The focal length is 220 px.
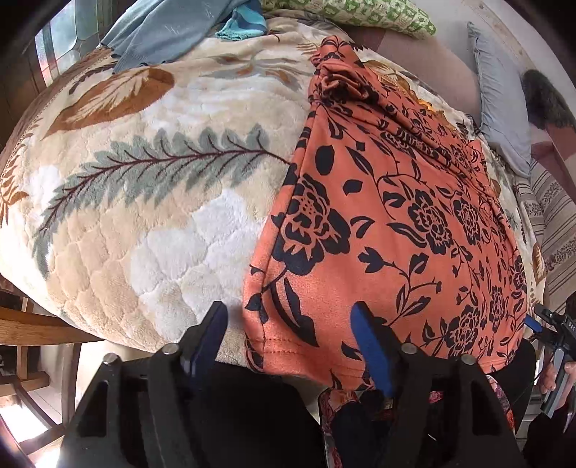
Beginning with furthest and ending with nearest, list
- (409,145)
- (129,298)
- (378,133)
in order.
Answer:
(409,145), (378,133), (129,298)

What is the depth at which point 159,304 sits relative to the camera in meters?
0.117

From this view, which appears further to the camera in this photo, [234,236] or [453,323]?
[453,323]

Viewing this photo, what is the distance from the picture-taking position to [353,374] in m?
0.140

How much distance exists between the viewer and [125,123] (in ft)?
0.435

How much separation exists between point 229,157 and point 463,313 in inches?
10.78

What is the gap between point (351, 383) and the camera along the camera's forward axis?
0.445 feet

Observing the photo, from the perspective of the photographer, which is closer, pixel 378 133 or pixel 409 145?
pixel 378 133

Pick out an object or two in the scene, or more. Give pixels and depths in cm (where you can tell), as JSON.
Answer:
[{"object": "green-and-white checked pillow", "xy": [360, 14]}, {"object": "orange garment", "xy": [389, 223], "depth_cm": 16.9}, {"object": "grey-blue pillow", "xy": [500, 104]}, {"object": "crumpled blue cloth", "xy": [169, 32]}]

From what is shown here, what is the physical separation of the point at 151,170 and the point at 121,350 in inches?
5.20

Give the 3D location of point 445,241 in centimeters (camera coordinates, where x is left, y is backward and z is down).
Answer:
(-16.7, -19.1, -0.7)

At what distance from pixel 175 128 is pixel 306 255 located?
14.5cm

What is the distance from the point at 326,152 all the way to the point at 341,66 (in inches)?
5.69

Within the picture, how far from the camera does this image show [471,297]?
0.184 meters

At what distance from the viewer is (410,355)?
6.8cm

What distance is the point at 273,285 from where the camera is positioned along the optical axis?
0.422 ft

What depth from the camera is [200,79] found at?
17.2cm

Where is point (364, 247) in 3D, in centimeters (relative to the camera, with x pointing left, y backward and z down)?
(-5.6, -15.3, 0.0)
